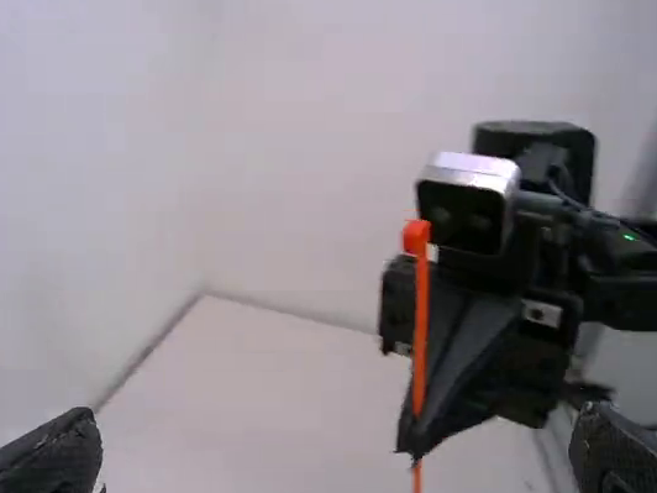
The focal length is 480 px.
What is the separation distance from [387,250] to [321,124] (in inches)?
10.67

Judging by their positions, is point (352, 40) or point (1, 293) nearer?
point (1, 293)

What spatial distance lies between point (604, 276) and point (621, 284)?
11 mm

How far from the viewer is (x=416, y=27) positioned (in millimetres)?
801

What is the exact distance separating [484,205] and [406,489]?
0.57 metres

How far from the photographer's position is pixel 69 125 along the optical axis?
1.813 feet

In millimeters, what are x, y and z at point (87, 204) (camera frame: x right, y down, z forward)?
(-304, -53, 608)

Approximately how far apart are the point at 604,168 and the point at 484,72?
0.27 metres

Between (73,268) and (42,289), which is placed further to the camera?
(73,268)

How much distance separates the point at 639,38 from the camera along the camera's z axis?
2.441 ft

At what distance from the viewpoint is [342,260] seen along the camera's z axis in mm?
977

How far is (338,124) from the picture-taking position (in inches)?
34.69

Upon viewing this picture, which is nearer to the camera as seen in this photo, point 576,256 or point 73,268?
point 576,256

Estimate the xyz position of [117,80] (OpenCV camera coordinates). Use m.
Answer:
(-0.271, -0.213, 0.625)

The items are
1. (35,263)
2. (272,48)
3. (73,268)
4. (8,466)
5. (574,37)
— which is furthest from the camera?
(272,48)

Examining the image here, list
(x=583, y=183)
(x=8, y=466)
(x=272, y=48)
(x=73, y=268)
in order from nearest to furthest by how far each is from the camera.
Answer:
(x=8, y=466) < (x=583, y=183) < (x=73, y=268) < (x=272, y=48)

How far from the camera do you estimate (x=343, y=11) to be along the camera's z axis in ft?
2.67

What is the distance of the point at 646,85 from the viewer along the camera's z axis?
0.76 metres

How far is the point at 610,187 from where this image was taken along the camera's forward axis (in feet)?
2.71

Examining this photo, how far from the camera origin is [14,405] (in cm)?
53.7

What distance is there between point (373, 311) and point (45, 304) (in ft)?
2.02

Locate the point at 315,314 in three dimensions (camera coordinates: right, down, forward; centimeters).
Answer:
(-2.8, 14.6, 103.6)

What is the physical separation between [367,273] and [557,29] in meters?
0.54
